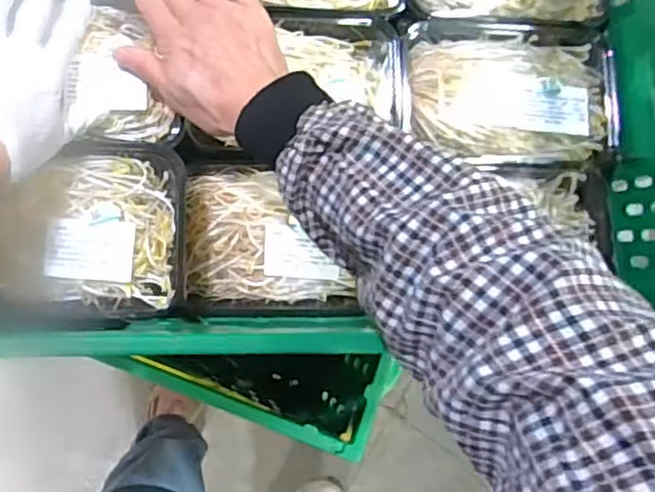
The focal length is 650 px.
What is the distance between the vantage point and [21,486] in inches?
52.75

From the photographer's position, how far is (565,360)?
0.950 ft

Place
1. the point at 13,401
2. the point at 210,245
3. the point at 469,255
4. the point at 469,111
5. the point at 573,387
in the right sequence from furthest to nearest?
1. the point at 13,401
2. the point at 469,111
3. the point at 210,245
4. the point at 469,255
5. the point at 573,387

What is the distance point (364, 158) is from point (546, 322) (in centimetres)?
12.2

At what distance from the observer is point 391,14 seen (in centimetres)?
56.9

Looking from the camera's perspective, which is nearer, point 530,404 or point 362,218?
point 530,404

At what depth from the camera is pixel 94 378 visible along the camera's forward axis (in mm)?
1326

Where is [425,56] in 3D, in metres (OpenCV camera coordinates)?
(0.082, -0.167, 0.585)

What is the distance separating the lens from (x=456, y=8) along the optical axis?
58.7 centimetres

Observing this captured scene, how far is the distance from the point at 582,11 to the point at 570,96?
9.2 centimetres

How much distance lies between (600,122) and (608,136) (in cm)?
1.5

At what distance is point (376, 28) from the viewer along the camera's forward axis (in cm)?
56.6

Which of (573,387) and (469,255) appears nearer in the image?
(573,387)

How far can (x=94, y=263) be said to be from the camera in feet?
1.43

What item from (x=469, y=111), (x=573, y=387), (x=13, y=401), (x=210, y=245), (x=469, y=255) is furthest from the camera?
(x=13, y=401)

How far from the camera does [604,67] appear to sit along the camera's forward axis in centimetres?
61.1

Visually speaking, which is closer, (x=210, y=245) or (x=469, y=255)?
(x=469, y=255)

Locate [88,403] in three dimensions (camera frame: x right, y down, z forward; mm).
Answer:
(-494, 323, 1329)

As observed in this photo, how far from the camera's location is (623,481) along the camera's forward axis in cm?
25.6

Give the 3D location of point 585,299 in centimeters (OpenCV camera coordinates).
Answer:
(9.9, 1.9, 29.9)

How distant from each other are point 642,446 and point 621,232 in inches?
16.87

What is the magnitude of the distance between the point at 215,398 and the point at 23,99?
35.4 centimetres

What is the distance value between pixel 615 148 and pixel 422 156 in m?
0.33
